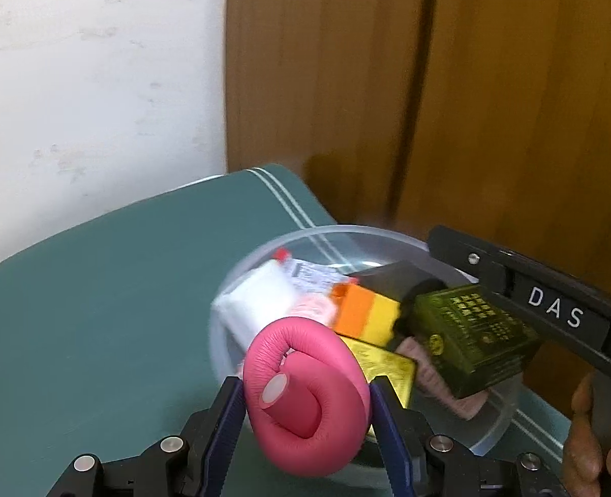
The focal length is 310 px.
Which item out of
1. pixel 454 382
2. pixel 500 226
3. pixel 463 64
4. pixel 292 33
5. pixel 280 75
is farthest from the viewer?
pixel 280 75

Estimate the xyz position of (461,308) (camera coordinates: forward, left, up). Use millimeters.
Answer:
(177, -98, -35)

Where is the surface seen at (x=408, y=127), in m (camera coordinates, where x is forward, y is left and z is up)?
(0.274, -0.097, 0.118)

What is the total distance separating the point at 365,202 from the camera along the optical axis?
356 millimetres

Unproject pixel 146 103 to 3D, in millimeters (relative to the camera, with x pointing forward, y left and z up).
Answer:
(472, 282, 273)

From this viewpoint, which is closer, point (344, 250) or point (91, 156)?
point (344, 250)

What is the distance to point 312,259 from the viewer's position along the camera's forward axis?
0.288m

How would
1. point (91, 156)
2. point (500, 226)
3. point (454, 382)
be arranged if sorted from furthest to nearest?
point (91, 156)
point (500, 226)
point (454, 382)

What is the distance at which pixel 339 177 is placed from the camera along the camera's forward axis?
37.7 cm

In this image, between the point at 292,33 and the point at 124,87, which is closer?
the point at 292,33

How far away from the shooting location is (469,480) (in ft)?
0.163

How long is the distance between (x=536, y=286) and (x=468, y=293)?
109 millimetres

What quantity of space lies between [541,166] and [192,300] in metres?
0.298

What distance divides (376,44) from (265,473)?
36.9cm

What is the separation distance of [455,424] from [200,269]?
0.784ft

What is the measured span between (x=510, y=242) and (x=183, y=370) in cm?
28.1

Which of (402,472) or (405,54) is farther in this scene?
(405,54)

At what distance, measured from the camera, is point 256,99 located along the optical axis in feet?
1.499

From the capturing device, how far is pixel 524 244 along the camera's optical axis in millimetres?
215

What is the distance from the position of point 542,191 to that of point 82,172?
642mm

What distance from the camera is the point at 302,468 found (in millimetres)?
83

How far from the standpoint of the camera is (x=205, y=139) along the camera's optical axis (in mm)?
590

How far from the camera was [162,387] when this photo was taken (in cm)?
19.1
